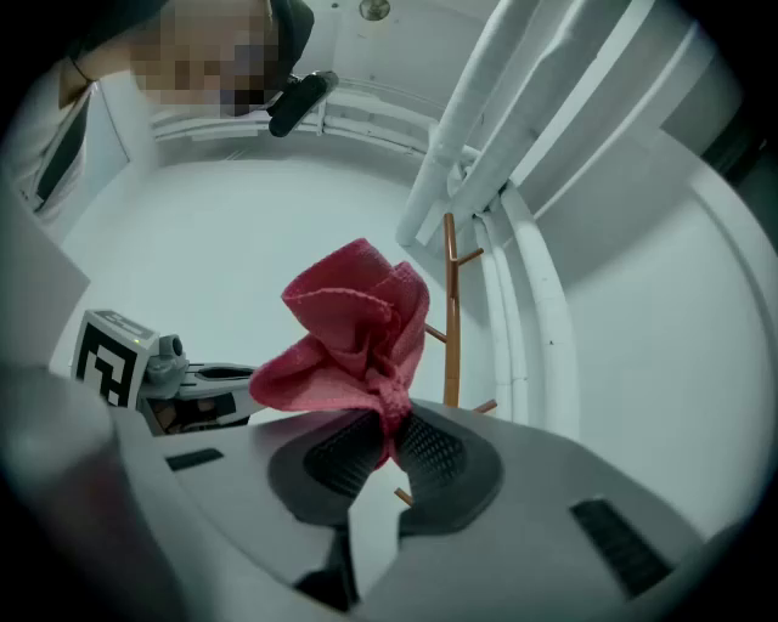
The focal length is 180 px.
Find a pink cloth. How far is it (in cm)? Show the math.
Location: (362, 310)
Edges: (325, 409), (381, 256)
Apparent span = sqrt((381 - 325)^2 + (409 - 256)^2) = 163 px
Actual span ≈ 8.8 cm
Distance from the camera = focal length * actual span / apparent span = 180 * 8.8 / 163 = 9.7 cm
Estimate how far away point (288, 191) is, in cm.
90.1
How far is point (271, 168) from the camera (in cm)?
93.9
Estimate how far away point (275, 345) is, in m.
0.621
